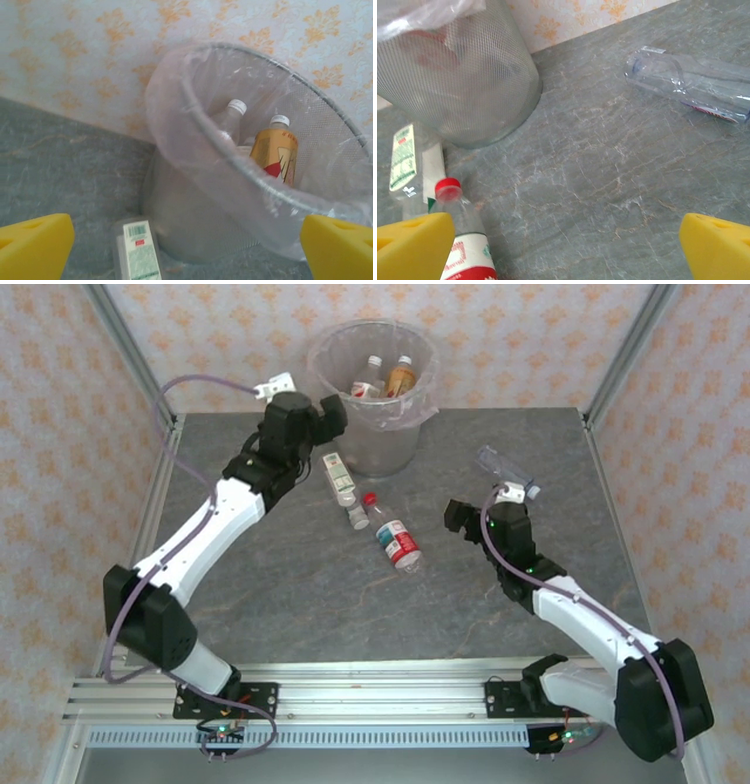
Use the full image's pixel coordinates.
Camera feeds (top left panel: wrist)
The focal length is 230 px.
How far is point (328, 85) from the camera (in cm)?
40.0
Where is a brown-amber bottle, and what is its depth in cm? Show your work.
Pixel: (278, 153)
Edge pixels: (253, 146), (297, 152)
Size in the image = sqrt((297 - 253)**2 + (152 - 146)**2) = 44 px
Physical size ~ 6.3 cm
Depth = focal length * physical size / size in the image = 230 * 6.3 / 44 = 32.9 cm
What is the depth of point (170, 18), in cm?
34.3
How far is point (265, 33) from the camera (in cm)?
34.7
